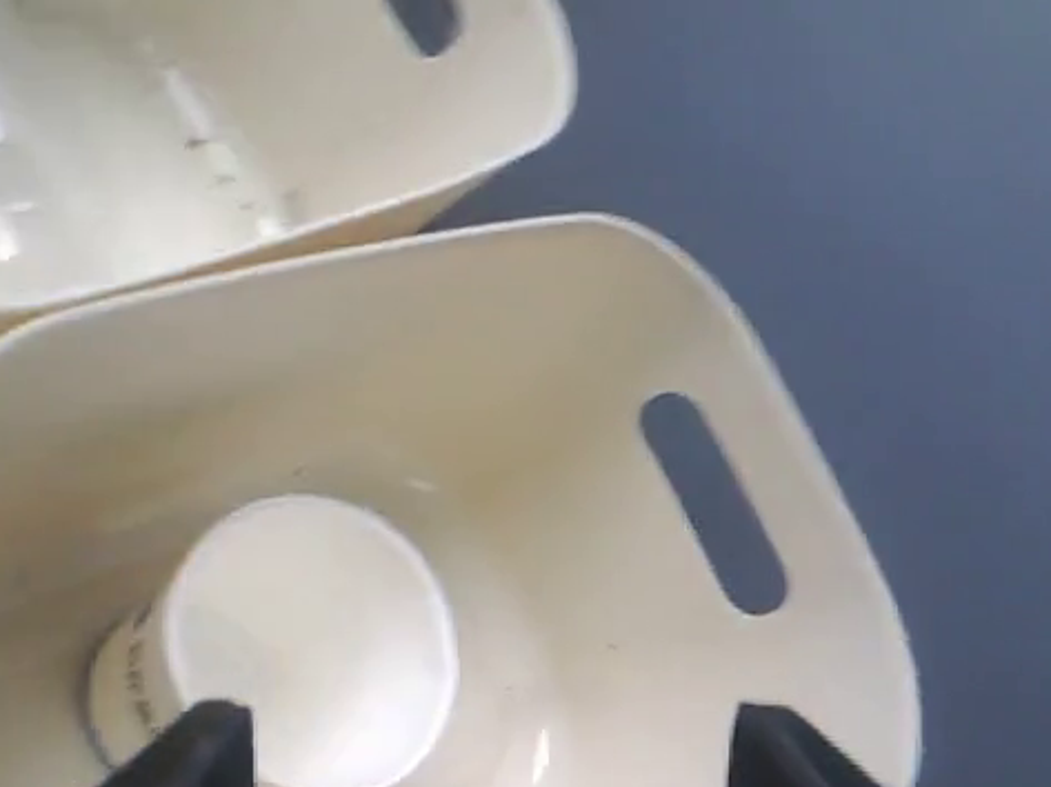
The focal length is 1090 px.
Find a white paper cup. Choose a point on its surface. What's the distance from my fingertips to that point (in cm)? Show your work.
Where the fingertips would meet: pixel (498, 780), depth: about 12.0 cm
White paper cup: pixel (296, 645), depth: about 24.9 cm
Forward = object depth - fingertip depth = 24.9 - 12.0 = 12.9 cm
Right of the fingertips: about -4.6 cm
Down from the fingertips: about 0.4 cm
Total distance = sqrt(forward^2 + right^2 + down^2) = sqrt(12.9^2 + (-4.6)^2 + 0.4^2) = 13.7 cm
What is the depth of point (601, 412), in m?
0.356
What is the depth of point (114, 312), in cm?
19.3
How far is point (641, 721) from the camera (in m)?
0.368
